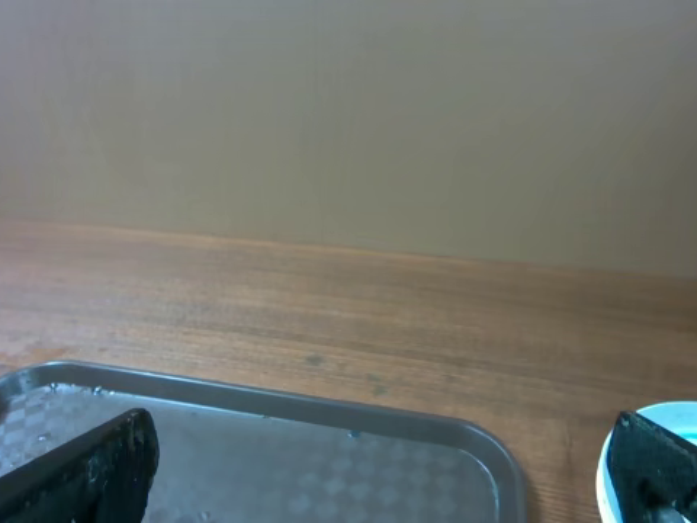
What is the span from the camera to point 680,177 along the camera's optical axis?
1.658 feet

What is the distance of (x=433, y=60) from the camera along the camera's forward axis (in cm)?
52.2

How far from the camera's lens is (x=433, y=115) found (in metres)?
0.55

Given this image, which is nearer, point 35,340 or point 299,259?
point 35,340

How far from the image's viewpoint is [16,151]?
0.73 m

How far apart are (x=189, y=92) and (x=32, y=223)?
363 millimetres

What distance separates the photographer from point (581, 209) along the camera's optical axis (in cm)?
54.9

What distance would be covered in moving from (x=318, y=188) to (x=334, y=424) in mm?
354

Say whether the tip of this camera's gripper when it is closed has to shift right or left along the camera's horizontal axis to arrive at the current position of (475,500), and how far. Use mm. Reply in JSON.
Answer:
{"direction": "right", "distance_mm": 73}

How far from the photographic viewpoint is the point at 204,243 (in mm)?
680

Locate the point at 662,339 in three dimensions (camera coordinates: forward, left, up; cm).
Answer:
(44.0, -31.0, -7.7)

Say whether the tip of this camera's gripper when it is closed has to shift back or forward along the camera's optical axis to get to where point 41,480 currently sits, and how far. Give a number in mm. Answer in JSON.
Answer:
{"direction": "back", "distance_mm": 27}

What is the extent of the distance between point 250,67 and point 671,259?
56.6 cm

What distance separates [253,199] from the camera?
66.2cm

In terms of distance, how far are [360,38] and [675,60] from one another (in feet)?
1.10

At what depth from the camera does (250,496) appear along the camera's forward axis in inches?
11.81

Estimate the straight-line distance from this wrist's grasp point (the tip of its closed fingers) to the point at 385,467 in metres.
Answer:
0.24

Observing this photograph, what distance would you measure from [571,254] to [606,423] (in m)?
0.28

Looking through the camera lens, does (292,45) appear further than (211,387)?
Yes

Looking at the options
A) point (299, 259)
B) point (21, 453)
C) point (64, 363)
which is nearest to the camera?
point (21, 453)

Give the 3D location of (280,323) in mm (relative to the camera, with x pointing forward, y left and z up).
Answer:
(486, 67, -63)

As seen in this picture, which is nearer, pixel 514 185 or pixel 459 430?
pixel 459 430

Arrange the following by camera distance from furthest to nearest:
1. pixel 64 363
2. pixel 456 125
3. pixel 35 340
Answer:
pixel 456 125 > pixel 35 340 > pixel 64 363

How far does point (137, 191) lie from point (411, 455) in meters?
0.57

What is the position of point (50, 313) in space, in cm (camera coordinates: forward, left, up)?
(51.8, 31.3, -5.4)

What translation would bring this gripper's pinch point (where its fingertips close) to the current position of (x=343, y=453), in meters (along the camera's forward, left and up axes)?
(0.233, 0.010, -0.099)

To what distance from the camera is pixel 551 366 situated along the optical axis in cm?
40.9
